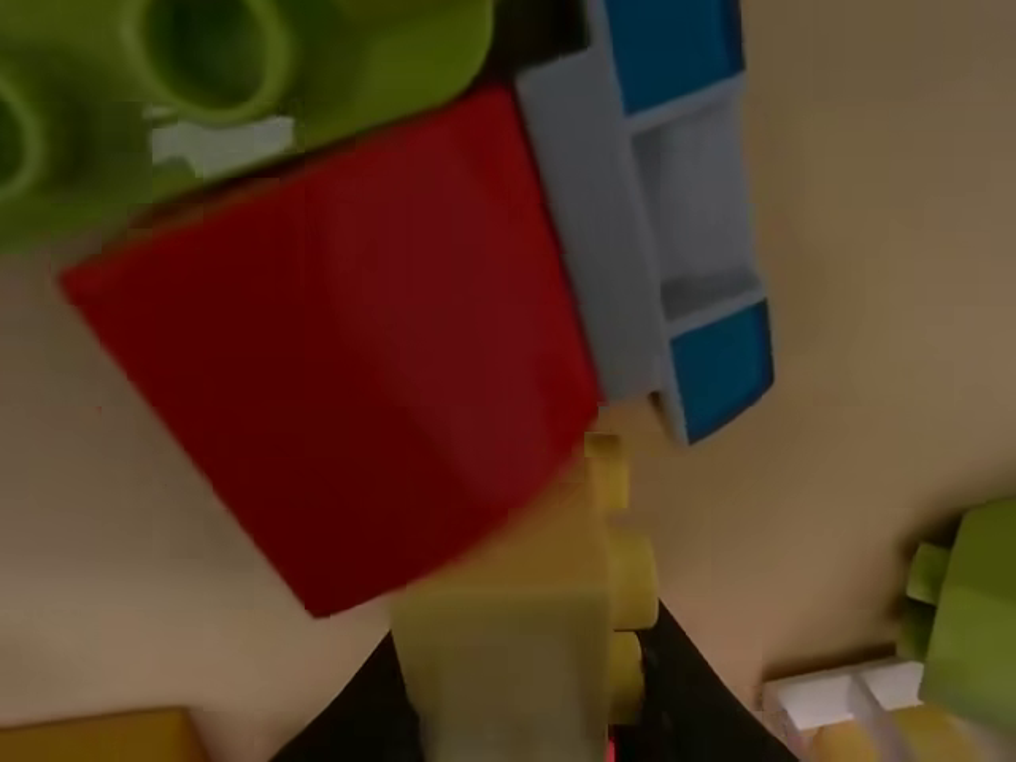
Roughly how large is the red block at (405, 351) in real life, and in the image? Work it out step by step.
Actual span ≈ 3.4 cm
Edges: (186, 449), (566, 281)
Apparent span = √((566 - 186)² + (449 - 281)²) = 415 px
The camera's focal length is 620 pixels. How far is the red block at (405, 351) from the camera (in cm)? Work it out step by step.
Distance from the camera = focal length · actual span / apparent span = 620 · 3.4 / 415 = 5.1 cm
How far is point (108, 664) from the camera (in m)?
0.095
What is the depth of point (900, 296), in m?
0.080
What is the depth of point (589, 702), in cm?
6.4
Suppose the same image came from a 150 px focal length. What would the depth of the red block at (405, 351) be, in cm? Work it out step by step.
Distance from the camera = focal length · actual span / apparent span = 150 · 3.4 / 415 = 1.2 cm
